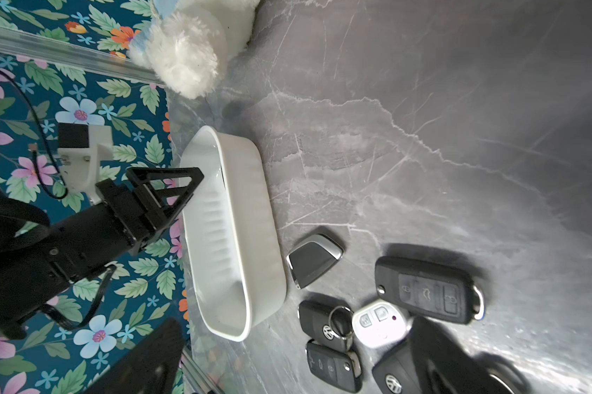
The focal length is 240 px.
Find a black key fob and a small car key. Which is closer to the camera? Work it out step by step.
Black key fob: pixel (335, 366), depth ≈ 22.5 cm
Small car key: pixel (436, 291), depth ≈ 15.6 cm
Compare the depths: 15.6 < 22.5
Answer: small car key
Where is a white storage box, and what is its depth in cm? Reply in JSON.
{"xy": [251, 270], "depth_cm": 25.0}
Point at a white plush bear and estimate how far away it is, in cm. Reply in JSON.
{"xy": [199, 31], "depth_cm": 20.7}
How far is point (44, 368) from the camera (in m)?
0.52
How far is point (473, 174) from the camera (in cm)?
14.9
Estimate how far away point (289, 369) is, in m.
0.30
